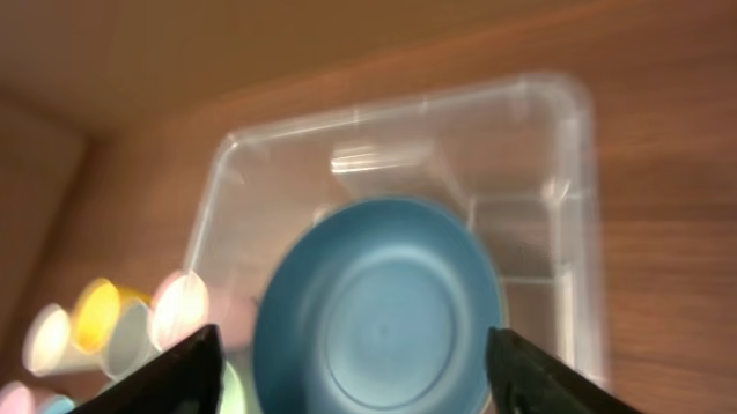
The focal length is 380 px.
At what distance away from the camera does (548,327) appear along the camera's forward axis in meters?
0.280

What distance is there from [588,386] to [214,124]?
61.2 centimetres

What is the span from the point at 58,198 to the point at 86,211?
14.2cm

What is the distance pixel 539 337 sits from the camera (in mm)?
281

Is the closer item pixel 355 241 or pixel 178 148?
pixel 355 241

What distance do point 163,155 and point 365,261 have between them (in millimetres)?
459

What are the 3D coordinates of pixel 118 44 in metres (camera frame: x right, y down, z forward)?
(-0.353, -0.229, 0.519)

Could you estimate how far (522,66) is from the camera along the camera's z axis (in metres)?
0.372

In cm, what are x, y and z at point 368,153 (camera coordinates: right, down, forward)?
(0.0, -4.3, 30.0)

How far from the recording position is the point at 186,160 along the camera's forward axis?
58.3 centimetres

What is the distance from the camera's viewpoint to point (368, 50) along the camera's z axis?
18.78 inches

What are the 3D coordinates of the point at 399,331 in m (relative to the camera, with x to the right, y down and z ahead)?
(0.027, 0.106, 0.321)

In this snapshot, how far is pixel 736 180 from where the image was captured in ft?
0.861

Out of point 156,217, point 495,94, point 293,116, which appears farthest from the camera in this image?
point 156,217

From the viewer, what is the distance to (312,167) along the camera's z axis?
0.335 meters

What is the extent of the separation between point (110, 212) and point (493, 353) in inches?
28.32

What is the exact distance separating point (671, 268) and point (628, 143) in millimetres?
103

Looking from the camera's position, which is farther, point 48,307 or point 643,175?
point 48,307

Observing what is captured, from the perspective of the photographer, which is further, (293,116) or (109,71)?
(109,71)

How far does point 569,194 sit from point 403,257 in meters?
0.169

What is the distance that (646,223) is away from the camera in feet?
0.910

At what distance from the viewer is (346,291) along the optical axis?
0.346 m

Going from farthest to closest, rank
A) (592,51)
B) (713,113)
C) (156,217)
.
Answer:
(156,217) → (592,51) → (713,113)
